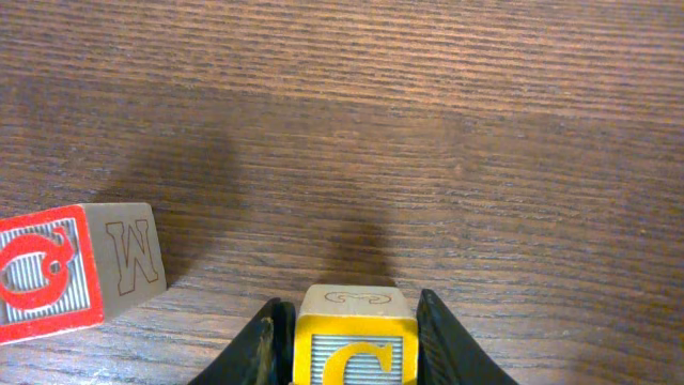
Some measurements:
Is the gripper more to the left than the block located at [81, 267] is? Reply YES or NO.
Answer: NO
